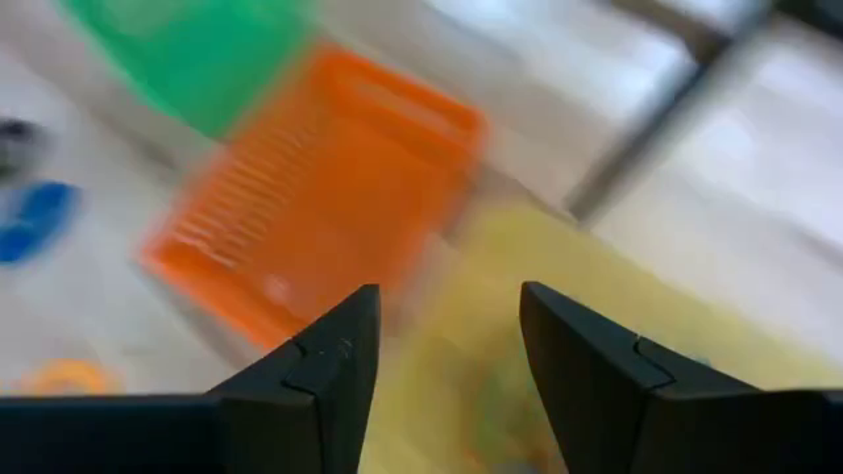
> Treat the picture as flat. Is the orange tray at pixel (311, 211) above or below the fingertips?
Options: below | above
above
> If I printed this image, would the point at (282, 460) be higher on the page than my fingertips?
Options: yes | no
no
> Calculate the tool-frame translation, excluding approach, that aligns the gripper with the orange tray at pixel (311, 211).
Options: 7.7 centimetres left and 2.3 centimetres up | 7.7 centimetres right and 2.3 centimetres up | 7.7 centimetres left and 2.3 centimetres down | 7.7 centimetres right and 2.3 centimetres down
7.7 centimetres left and 2.3 centimetres down
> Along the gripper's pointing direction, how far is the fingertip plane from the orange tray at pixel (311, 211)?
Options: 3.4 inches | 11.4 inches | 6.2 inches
6.2 inches
